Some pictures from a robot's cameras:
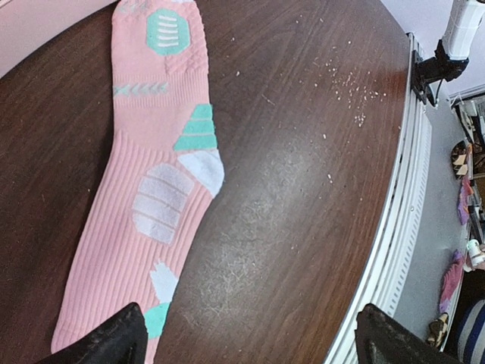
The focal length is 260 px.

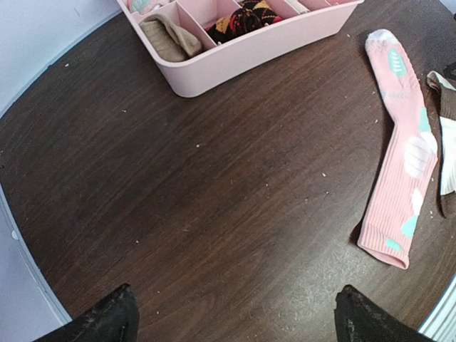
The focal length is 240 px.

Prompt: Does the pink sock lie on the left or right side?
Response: right

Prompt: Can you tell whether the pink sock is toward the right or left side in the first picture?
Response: left

